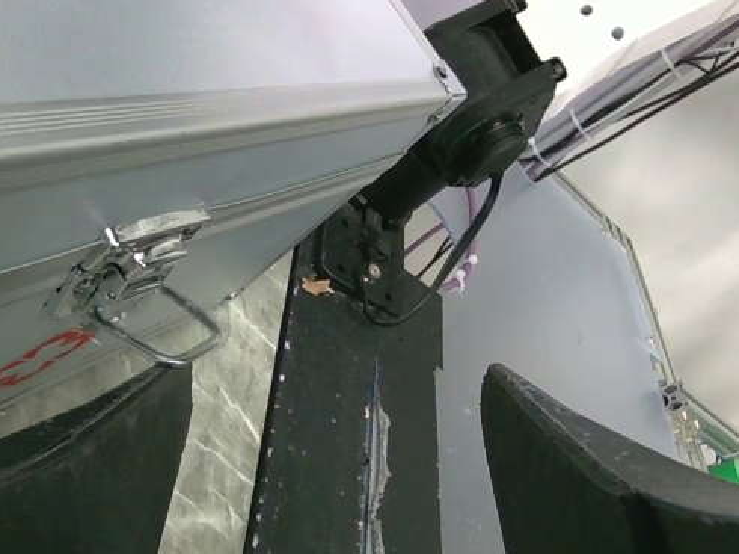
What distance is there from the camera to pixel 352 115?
15.8cm

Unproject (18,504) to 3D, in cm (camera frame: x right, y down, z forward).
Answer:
(-4.5, 2.9, 7.3)

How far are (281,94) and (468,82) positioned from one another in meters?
0.220

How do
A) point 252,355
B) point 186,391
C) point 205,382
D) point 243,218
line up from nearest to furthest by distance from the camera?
1. point 186,391
2. point 243,218
3. point 205,382
4. point 252,355

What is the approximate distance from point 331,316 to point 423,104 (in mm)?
183

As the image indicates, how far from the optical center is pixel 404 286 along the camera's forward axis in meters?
0.412

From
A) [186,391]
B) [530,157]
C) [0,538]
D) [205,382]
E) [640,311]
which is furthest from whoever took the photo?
[640,311]

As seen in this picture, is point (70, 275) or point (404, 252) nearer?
point (70, 275)

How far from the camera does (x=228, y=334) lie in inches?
11.57

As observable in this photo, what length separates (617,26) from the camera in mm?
338

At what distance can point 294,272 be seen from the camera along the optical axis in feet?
1.145

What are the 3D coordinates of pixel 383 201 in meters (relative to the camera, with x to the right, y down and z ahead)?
(0.010, -0.052, 0.410)

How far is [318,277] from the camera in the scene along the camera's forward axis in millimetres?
360

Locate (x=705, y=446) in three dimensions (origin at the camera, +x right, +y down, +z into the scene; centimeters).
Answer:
(40.2, 20.2, 69.9)

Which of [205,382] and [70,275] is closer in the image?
[70,275]

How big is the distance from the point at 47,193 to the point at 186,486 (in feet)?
0.580

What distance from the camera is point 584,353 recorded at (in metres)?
0.583

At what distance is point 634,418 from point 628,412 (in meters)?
0.013

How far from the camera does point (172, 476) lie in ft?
0.436

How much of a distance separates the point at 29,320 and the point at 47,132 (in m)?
0.070

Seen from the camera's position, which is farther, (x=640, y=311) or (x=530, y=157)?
(x=640, y=311)

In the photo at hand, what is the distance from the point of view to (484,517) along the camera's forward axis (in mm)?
355

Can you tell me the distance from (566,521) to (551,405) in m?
0.028
